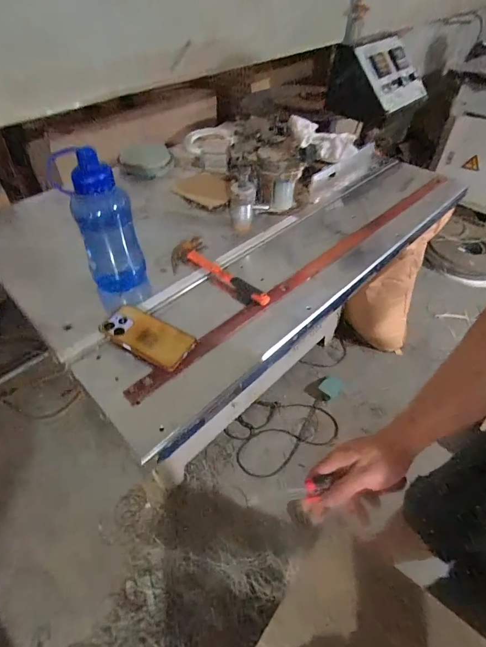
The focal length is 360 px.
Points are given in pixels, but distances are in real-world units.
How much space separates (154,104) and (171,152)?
2.717 feet

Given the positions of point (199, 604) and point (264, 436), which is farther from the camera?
point (264, 436)

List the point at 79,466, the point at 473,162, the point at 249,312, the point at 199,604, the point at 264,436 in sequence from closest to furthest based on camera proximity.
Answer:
the point at 249,312
the point at 199,604
the point at 79,466
the point at 264,436
the point at 473,162

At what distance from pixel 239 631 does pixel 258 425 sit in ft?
2.024

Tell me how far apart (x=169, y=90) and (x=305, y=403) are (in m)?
1.676

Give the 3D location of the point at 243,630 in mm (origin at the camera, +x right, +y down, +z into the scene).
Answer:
(-1, 833, 1018)

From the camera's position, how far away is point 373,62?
1.062 metres

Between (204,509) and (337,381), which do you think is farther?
(337,381)

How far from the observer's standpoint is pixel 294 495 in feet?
4.294

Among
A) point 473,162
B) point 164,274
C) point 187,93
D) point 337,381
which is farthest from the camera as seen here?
point 473,162

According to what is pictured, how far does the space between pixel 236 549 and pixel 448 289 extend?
166.6cm

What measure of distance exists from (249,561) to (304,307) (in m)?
0.872

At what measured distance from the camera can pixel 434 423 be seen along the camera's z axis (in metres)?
0.456

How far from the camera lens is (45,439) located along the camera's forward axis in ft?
4.019

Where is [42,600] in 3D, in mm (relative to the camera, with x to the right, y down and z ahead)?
(-587, 804, 1050)

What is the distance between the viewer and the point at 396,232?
0.863 meters

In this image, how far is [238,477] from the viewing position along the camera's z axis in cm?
132.3

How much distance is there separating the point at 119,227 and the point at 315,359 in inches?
45.82

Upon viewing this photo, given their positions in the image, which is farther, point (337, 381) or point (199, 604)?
point (337, 381)

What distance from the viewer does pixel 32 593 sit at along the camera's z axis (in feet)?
3.437

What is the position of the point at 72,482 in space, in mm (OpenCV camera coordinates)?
(-585, 543, 1222)

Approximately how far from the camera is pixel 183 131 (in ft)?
6.751

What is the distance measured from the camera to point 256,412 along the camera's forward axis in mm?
1479
